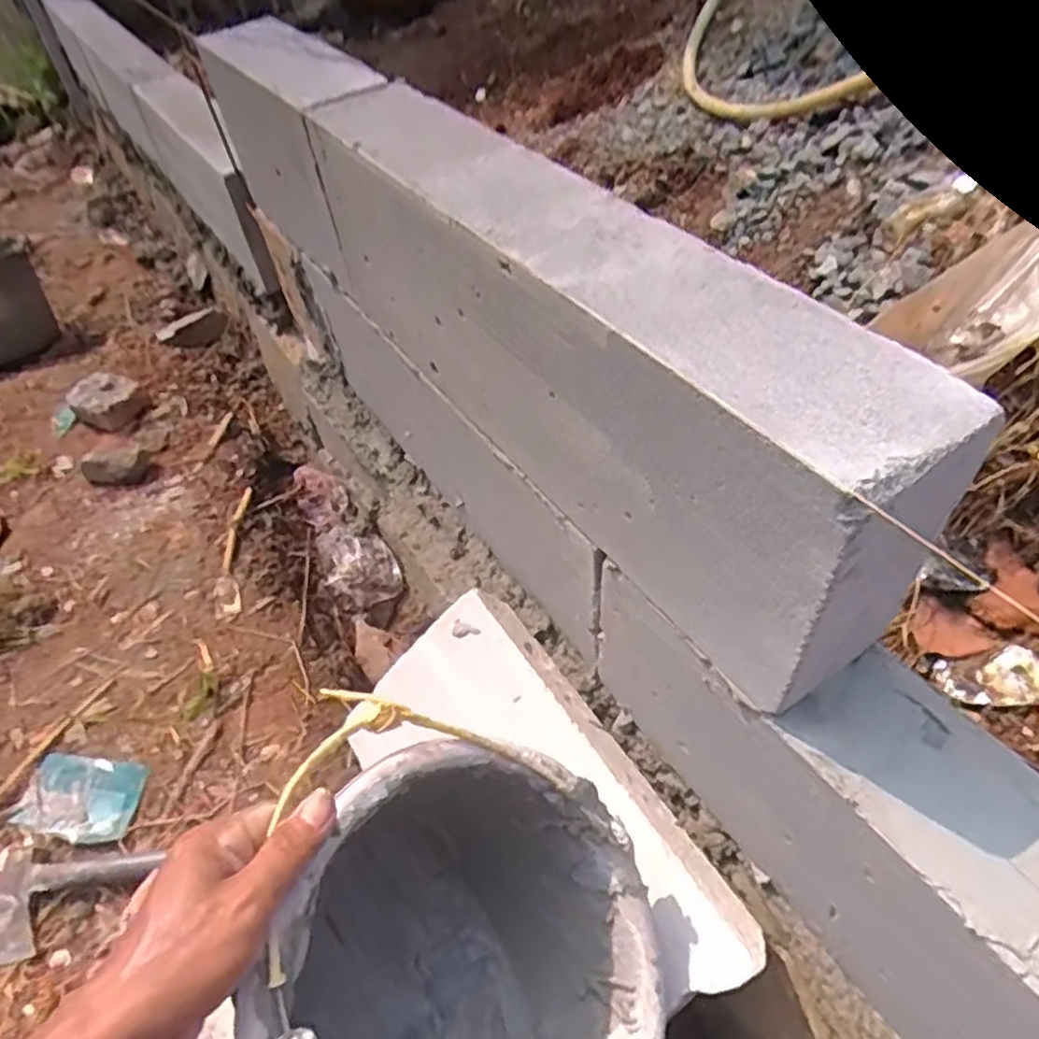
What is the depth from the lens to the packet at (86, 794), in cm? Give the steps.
Edges: (29, 780), (136, 811)
True size across the view ≈ 11.1 cm
Apparent size = √((136 - 29)² + (811 - 780)²) = 111 px
Focal length ≈ 710 px
Distance = focal length · true size / apparent size = 710 · 11.1 / 111 = 71.0 cm
